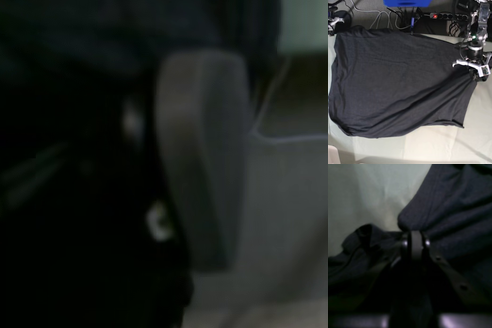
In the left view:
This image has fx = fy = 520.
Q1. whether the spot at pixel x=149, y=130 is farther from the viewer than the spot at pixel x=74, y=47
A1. no

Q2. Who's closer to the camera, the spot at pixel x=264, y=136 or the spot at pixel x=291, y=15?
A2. the spot at pixel x=291, y=15

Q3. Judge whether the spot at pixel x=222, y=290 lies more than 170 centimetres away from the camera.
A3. no

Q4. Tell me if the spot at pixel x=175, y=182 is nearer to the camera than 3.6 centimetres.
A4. no

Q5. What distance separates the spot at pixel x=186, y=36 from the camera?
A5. about 17.3 centimetres

